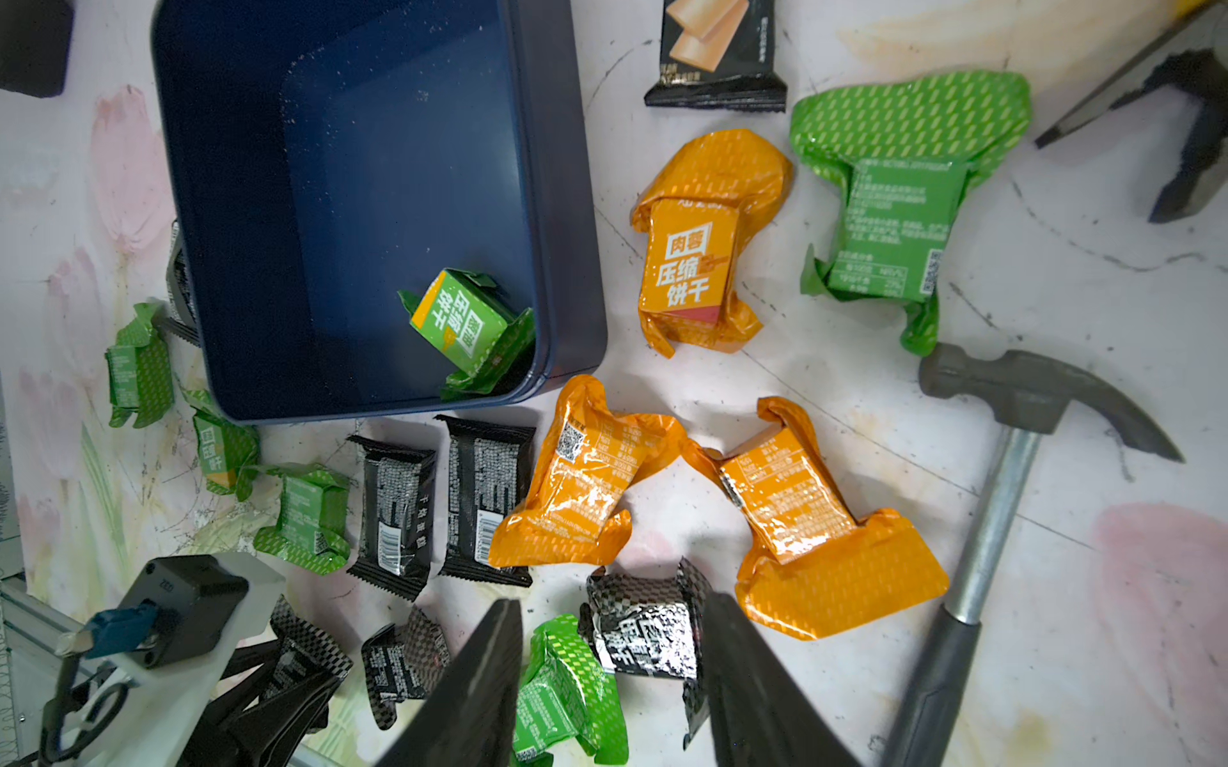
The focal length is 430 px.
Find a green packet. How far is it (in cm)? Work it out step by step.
Position in the image: (910, 142)
Edge pixels: (791, 140), (957, 210)
Size in pixels = sqrt((957 - 791)^2 + (210 - 140)^2) = 180 px
True size ≈ 5.8 cm
Distance = focal length * true size / size in pixels = 430 * 5.8 / 180 = 13.9 cm
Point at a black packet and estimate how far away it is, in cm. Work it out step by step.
Position in the image: (488, 451)
Edge pixels: (482, 580), (485, 422)
Size in pixels = sqrt((485 - 482)^2 + (580 - 422)^2) = 158 px
True size ≈ 7.5 cm
Distance = focal length * true size / size in pixels = 430 * 7.5 / 158 = 20.4 cm
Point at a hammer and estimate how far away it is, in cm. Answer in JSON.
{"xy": [1025, 385], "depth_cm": 13.5}
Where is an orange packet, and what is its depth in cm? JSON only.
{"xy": [718, 193], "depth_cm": 16.2}
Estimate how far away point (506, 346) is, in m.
0.196
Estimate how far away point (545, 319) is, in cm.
14.4
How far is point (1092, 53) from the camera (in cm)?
13.4
